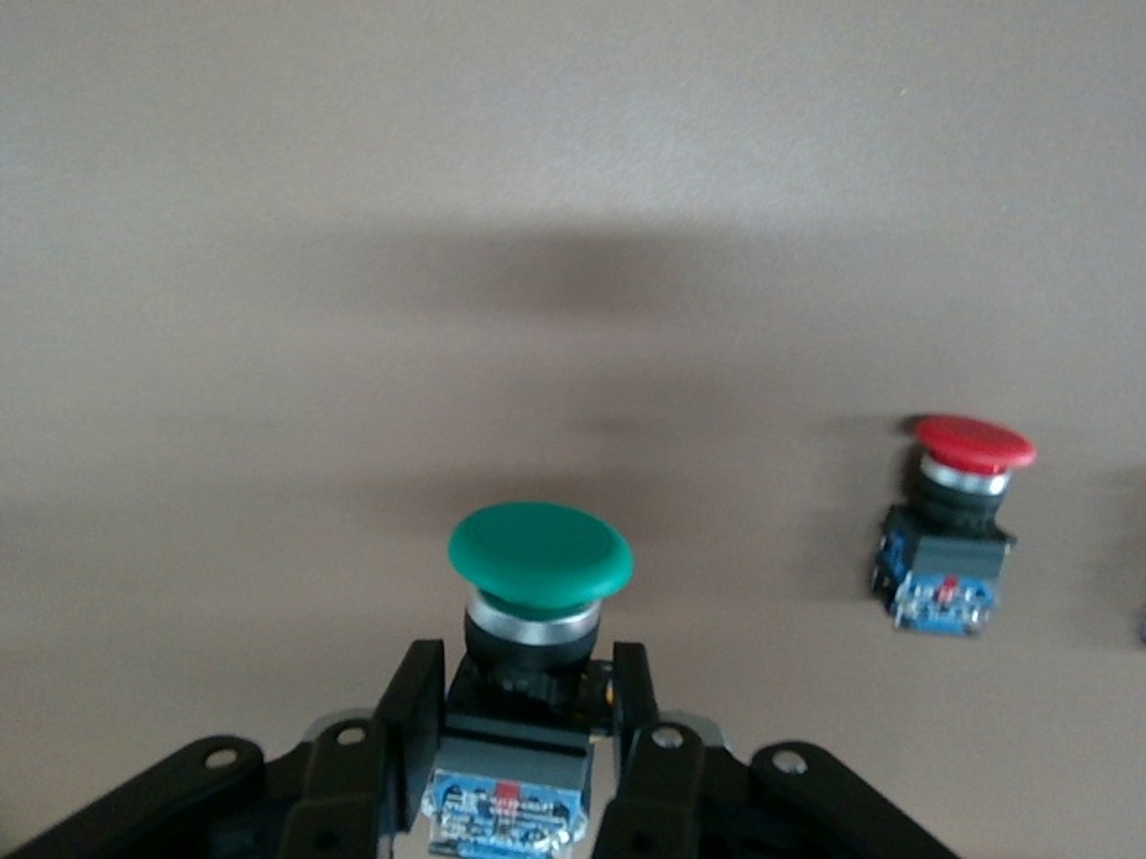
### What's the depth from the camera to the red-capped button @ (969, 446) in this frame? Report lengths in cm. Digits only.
24.0

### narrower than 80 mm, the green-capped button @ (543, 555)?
Yes

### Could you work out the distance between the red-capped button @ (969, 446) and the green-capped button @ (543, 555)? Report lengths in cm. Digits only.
17.5

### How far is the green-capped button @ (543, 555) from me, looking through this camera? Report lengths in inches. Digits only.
5.6

